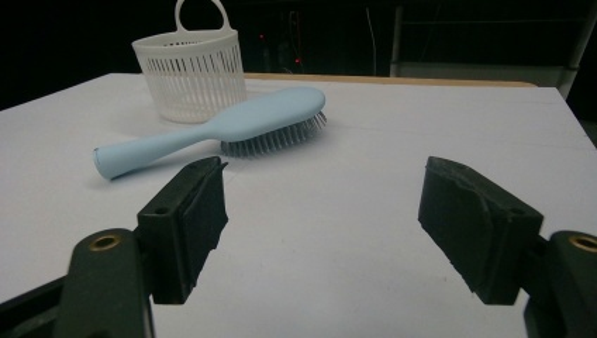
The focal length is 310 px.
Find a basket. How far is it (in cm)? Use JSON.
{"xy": [189, 59], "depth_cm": 33.2}
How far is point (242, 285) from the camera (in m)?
0.175
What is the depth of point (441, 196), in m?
0.089
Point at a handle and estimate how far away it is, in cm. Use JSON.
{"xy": [227, 27], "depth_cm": 37.9}
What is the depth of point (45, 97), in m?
0.548
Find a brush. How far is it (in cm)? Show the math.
Position in the image: (268, 123)
Edge pixels: (101, 173), (323, 106)
Size in the image = sqrt((323 - 101)**2 + (173 - 106)**2) = 232 px
Physical size ~ 21.1 cm
Depth = focal length * physical size / size in the image = 310 * 21.1 / 232 = 28.2 cm
